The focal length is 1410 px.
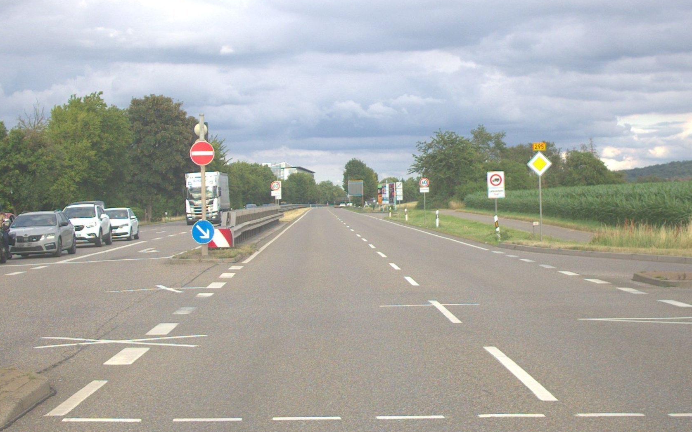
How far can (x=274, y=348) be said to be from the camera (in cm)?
1474

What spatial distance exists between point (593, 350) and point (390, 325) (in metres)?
3.64

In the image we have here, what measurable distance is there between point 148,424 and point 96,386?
7.14 feet

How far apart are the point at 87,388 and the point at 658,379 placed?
4856mm

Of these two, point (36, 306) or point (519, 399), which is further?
point (36, 306)

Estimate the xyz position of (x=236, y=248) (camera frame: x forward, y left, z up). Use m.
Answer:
(36.86, 2.86, -0.85)

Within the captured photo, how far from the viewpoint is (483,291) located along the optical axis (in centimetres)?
2413

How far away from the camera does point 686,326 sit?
17562 millimetres

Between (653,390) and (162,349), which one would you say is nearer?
(653,390)

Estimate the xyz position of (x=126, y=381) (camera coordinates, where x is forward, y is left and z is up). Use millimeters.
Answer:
(12043, 1870, -1404)

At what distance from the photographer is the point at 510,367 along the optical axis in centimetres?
1298

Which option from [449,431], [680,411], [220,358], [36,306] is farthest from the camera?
[36,306]

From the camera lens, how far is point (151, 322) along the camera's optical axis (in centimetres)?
1776

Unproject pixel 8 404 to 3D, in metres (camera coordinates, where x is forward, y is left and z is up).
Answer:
(9.79, 2.34, -1.30)

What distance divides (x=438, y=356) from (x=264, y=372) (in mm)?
1989

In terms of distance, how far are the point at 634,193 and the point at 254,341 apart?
57617 mm

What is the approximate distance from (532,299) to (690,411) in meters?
11.5

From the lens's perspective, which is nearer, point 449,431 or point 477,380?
point 449,431

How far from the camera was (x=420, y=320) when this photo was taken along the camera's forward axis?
1809 cm

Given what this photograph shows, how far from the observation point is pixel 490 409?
407 inches

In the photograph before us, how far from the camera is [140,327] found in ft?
56.3

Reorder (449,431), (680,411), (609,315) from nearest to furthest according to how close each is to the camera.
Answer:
1. (449,431)
2. (680,411)
3. (609,315)

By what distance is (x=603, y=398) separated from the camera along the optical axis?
11032 mm
